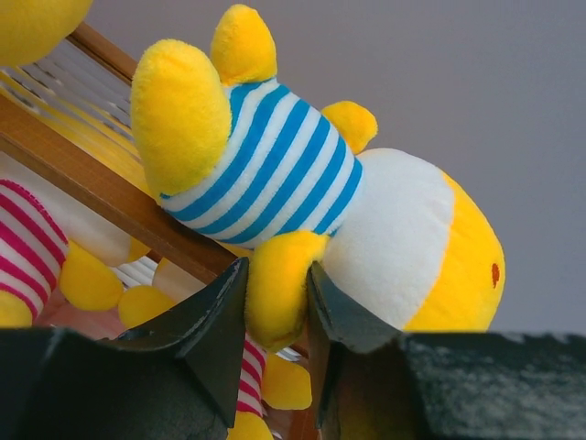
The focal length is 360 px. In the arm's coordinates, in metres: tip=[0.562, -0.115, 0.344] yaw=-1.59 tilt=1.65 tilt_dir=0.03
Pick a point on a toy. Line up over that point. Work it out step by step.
Toy: pixel (257, 170)
Where the gripper would land: (279, 265)
Offset right in the picture ≈ -0.028 m
Offset up in the picture ≈ 0.013 m
Picture right, in the arm's axes = (cos(yaw), sin(yaw)) = (cos(-1.59), sin(-1.59)) = (-0.019, -1.000)
Picture up, in the arm's axes = (-sin(yaw), cos(yaw)) = (1.000, -0.019)
Move = offset right * picture right + offset up * picture up = -0.028 * (-0.019, -1.000) + 0.013 * (1.000, -0.019) = (0.014, 0.028) m
Goal = tip + move = (0.562, -0.115) + (0.014, 0.028) = (0.576, -0.087) m
Distance to move = sqrt(0.014^2 + 0.028^2) = 0.031 m
Lined up already (within 0.02 m)? 0.031 >= 0.02, so no
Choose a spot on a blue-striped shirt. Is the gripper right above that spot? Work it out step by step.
Blue-striped shirt: pixel (287, 174)
Where the gripper would land: (279, 265)
Offset right in the picture ≈ -0.017 m (as if seen from straight overhead; perspective puts the point's pixel right of the landing spot)
Offset up in the picture ≈ 0.015 m
Picture right, in the arm's axes = (cos(yaw), sin(yaw)) = (cos(-1.59), sin(-1.59)) = (-0.019, -1.000)
Picture up, in the arm's axes = (-sin(yaw), cos(yaw)) = (1.000, -0.019)
Move = offset right * picture right + offset up * picture up = -0.017 * (-0.019, -1.000) + 0.015 * (1.000, -0.019) = (0.015, 0.017) m
Goal = tip + move = (0.562, -0.115) + (0.015, 0.017) = (0.577, -0.098) m
Distance to move = sqrt(0.015^2 + 0.017^2) = 0.023 m
Lined up (within 0.02 m)? 0.023 >= 0.02, so no
